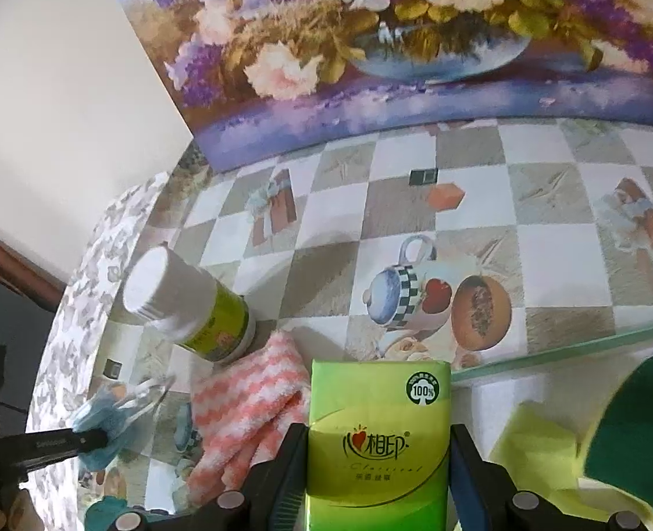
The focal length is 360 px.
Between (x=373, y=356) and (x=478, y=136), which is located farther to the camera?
(x=478, y=136)

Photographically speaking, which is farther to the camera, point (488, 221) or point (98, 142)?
point (98, 142)

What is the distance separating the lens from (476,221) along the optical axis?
0.246 meters

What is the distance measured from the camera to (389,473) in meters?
0.089

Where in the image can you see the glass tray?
[629,330]

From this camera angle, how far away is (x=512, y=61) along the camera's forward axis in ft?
0.849

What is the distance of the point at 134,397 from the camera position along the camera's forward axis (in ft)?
0.976

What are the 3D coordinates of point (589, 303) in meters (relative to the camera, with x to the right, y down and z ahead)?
(0.162, 0.016, 0.177)

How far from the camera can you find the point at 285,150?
408 mm

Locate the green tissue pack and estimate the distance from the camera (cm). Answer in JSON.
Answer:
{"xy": [377, 452], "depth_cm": 9.2}

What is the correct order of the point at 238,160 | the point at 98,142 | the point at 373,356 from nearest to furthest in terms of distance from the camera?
the point at 373,356 → the point at 238,160 → the point at 98,142

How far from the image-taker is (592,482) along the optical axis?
0.399 feet

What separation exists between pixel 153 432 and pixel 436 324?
0.875 ft

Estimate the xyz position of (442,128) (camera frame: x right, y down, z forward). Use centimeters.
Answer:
(10.8, -13.9, 32.2)

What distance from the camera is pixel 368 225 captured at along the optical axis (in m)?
0.289

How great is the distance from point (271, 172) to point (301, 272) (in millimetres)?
162

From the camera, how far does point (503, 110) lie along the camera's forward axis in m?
0.296

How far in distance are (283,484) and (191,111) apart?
43.5 centimetres

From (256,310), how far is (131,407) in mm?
157
